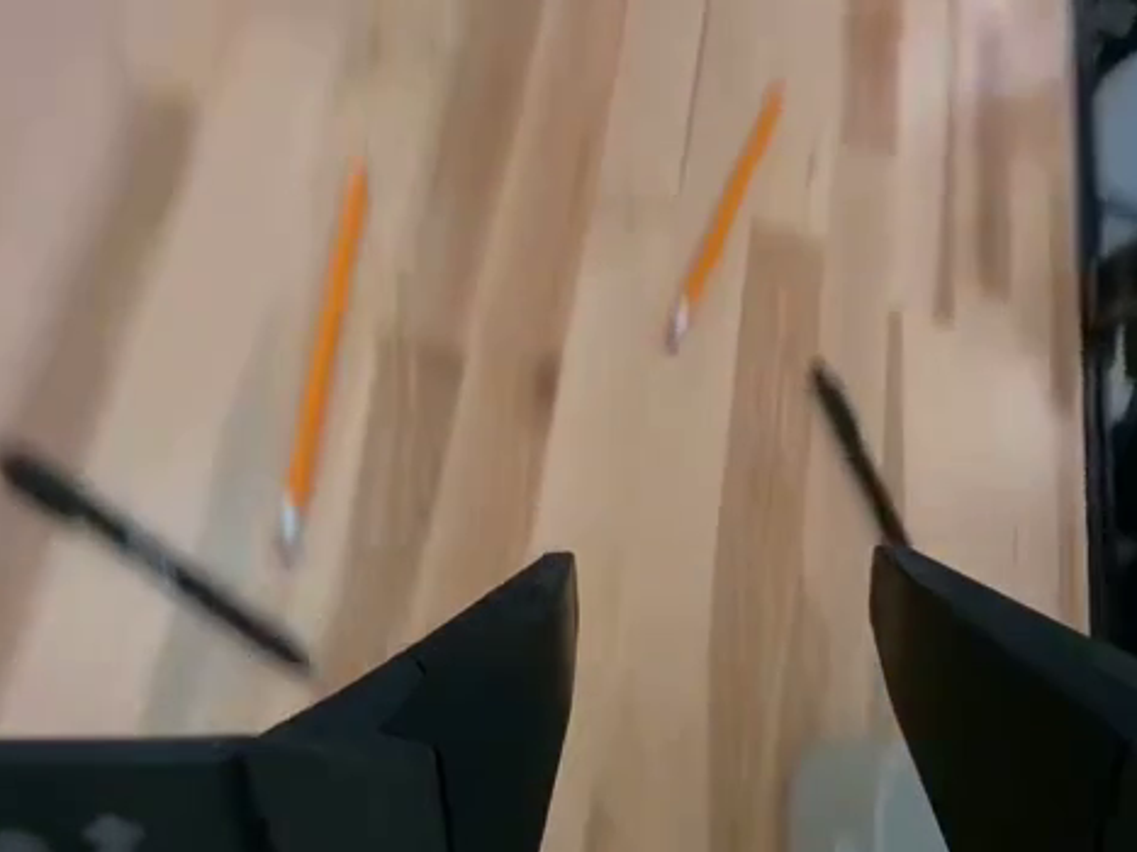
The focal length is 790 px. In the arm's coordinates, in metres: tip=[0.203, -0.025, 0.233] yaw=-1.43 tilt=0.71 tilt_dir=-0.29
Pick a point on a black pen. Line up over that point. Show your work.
Black pen: at (37, 478)
Where the gripper would land: (477, 647)
Offset right in the picture ~ -0.166 m
Offset up in the picture ~ 0.058 m
Picture right, in the arm's axes = (cos(yaw), sin(yaw)) = (cos(-1.43), sin(-1.43)) = (0.140, -0.990)
Picture up, in the arm's axes = (-sin(yaw), cos(yaw)) = (0.990, 0.140)
Move = offset right * picture right + offset up * picture up = -0.166 * (0.140, -0.990) + 0.058 * (0.990, 0.140) = (0.034, 0.172) m
Goal = tip + move = (0.203, -0.025) + (0.034, 0.172) = (0.237, 0.147) m
Length of the move = sqrt(0.034**2 + 0.172**2) = 0.175 m
Lined up already (within 0.02 m)? 0.175 >= 0.02, so no
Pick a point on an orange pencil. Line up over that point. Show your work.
Orange pencil: at (755, 147)
Where the gripper would land: (477, 647)
Offset right in the picture ~ 0.136 m
Offset up in the picture ~ 0.273 m
Picture right, in the arm's axes = (cos(yaw), sin(yaw)) = (cos(-1.43), sin(-1.43)) = (0.140, -0.990)
Picture up, in the arm's axes = (-sin(yaw), cos(yaw)) = (0.990, 0.140)
Move = offset right * picture right + offset up * picture up = 0.136 * (0.140, -0.990) + 0.273 * (0.990, 0.140) = (0.289, -0.096) m
Goal = tip + move = (0.203, -0.025) + (0.289, -0.096) = (0.492, -0.121) m
Length of the move = sqrt(0.289**2 + (-0.096)**2) = 0.305 m
Lined up already (within 0.02 m)? 0.305 >= 0.02, so no
